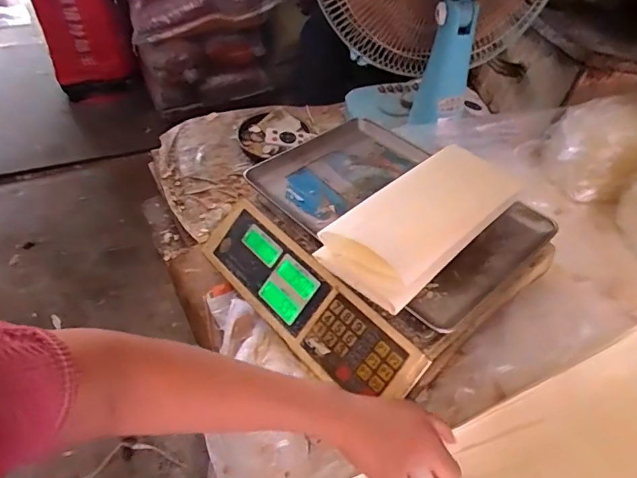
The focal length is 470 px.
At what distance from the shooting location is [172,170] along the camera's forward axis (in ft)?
2.723

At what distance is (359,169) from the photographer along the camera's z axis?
25.20 inches

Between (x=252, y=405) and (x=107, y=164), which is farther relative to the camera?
(x=107, y=164)

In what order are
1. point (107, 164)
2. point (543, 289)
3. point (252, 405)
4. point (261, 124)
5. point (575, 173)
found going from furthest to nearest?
point (107, 164), point (261, 124), point (575, 173), point (543, 289), point (252, 405)

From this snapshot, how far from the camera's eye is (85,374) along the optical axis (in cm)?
33.1

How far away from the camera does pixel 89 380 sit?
1.085 feet

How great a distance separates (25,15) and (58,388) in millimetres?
2324

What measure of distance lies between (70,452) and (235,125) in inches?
27.91

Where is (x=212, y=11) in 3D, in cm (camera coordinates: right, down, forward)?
(-33.7, -72.1, 147.9)

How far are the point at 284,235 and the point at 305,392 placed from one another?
0.771 ft

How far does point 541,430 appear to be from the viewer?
48.1 cm

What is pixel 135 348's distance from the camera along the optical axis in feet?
1.186

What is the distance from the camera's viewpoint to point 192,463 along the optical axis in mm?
924

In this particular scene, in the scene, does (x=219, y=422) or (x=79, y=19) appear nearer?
(x=219, y=422)

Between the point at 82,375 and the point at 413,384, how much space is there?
0.300 m

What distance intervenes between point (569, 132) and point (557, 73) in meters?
0.137

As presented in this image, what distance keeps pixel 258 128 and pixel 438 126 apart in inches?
12.81

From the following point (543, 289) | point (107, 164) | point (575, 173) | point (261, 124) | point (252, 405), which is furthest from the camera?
point (107, 164)

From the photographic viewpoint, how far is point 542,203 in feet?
2.308

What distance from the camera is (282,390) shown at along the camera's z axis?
1.272 feet

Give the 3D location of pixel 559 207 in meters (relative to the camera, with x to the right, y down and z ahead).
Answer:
(0.375, -0.050, 0.727)

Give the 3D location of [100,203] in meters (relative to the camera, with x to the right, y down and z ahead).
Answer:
(-0.663, -0.108, 1.418)

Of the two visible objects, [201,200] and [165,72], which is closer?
[201,200]
